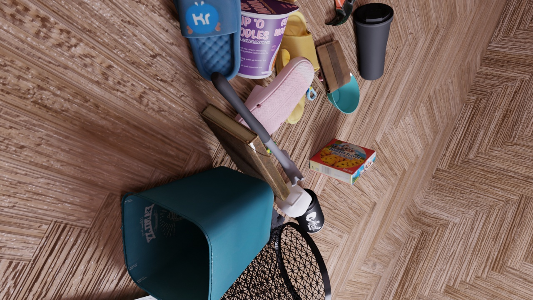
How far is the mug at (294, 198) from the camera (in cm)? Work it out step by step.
Edge pixels: (275, 197), (299, 216)
Actual span across the view ≈ 8.0 cm
Span in pixels = √((299 - 275)² + (216 - 197)²) = 31 px
Focal length ≈ 380 px
Distance from the camera = focal length × actual span / span in pixels = 380 × 8.0 / 31 = 98.1 cm
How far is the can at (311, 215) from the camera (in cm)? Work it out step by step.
Edge pixels: (309, 189), (309, 233)
Actual span across the view ≈ 13.0 cm
Span in pixels = 233 - 189 = 44 px
Distance from the camera = focal length × actual span / span in pixels = 380 × 13.0 / 44 = 112.3 cm
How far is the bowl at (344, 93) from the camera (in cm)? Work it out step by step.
Edge pixels: (330, 102), (355, 78)
Actual span across the view ≈ 9.7 cm
Span in pixels = √((355 - 330)² + (102 - 78)²) = 35 px
Distance from the camera = focal length × actual span / span in pixels = 380 × 9.7 / 35 = 105.3 cm
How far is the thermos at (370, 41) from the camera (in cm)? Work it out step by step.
Edge pixels: (379, 2), (365, 79)
Actual span across the view ≈ 22.6 cm
Span in pixels = √((379 - 365)² + (79 - 2)²) = 78 px
Distance from the camera = focal length × actual span / span in pixels = 380 × 22.6 / 78 = 110.1 cm
